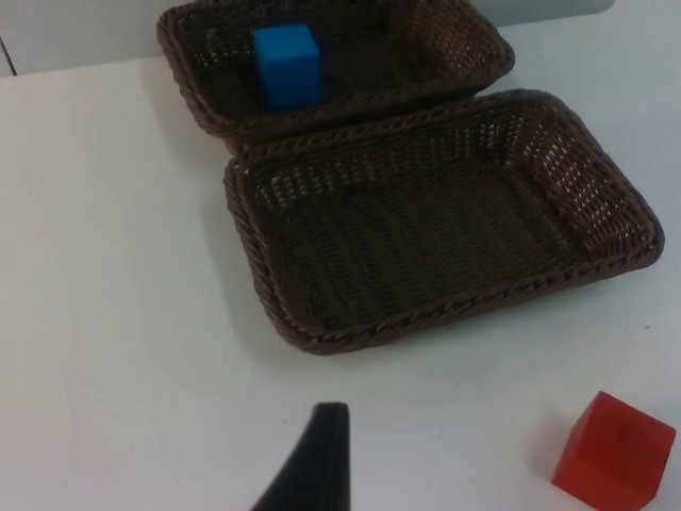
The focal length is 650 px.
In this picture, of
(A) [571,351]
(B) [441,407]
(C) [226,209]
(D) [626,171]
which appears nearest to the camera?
(B) [441,407]

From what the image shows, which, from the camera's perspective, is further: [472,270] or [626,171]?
[626,171]

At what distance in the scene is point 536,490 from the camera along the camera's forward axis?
41.8cm

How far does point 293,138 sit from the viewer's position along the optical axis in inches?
20.35

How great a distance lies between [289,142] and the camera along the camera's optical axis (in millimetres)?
515

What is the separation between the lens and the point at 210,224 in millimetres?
544

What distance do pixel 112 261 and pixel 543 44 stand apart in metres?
0.510

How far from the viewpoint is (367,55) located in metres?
0.668

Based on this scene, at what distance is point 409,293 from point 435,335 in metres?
0.037

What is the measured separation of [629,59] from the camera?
70.9cm

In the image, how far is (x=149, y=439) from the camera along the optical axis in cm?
42.9

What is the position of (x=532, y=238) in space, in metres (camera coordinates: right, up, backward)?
(0.153, 0.023, -0.531)

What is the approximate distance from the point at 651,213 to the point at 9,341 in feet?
1.556

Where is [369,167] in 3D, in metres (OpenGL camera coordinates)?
(0.021, 0.083, -0.542)

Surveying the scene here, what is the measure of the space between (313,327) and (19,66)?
0.446m

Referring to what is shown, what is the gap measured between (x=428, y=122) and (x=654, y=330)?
238 millimetres

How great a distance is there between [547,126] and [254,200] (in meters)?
0.254

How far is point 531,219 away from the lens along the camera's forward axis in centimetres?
54.4

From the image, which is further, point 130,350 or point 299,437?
point 130,350

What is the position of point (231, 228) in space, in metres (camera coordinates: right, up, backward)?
(-0.094, 0.033, -0.542)

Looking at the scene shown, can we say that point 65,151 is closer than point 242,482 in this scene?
No

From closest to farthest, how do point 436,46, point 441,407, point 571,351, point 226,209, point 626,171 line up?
point 441,407 → point 571,351 → point 226,209 → point 626,171 → point 436,46

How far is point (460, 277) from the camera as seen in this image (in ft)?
1.649
